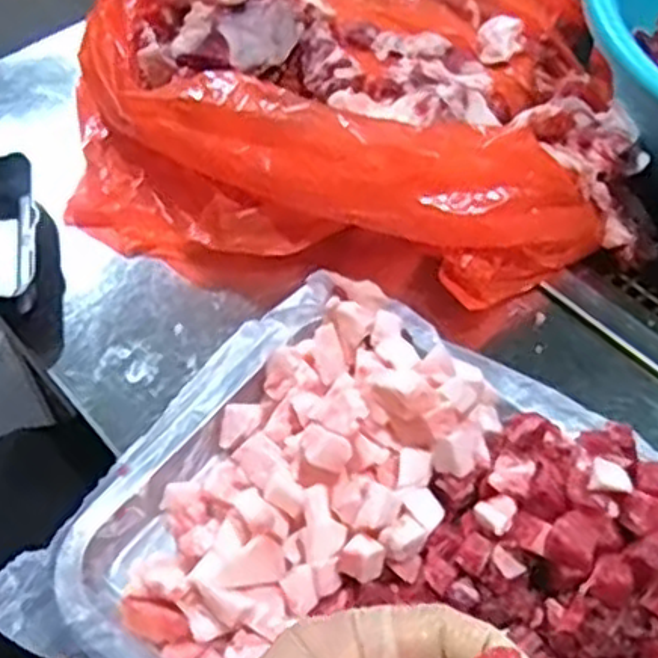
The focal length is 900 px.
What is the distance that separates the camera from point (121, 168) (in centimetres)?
51.6

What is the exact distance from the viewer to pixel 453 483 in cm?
37.7

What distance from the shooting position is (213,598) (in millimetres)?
350

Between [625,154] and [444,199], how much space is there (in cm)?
12.6

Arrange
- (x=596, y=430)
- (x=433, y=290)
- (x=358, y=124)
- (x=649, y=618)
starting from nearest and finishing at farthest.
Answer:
(x=649, y=618) < (x=596, y=430) < (x=358, y=124) < (x=433, y=290)

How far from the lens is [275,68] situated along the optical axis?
572 millimetres

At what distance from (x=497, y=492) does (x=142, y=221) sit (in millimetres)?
257

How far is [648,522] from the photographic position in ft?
1.152

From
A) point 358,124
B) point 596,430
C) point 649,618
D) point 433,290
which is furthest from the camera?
point 433,290

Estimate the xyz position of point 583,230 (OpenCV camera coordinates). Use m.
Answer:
(0.136, -0.053, 0.476)

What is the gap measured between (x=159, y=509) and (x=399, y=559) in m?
0.110

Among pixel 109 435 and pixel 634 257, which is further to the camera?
pixel 634 257

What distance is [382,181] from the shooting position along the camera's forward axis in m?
0.443

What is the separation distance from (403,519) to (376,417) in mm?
46

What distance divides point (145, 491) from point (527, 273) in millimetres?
224

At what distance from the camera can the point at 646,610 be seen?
1.121 ft

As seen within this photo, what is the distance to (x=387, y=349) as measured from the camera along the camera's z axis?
1.351ft

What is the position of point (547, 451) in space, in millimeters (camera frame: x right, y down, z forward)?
(92, 52, 376)

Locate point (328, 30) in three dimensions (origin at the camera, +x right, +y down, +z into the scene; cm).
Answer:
(0.0, -20.0, 59.9)

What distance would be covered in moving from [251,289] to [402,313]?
0.109 meters

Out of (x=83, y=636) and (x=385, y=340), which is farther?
(x=385, y=340)

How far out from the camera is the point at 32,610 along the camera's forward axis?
0.377 meters
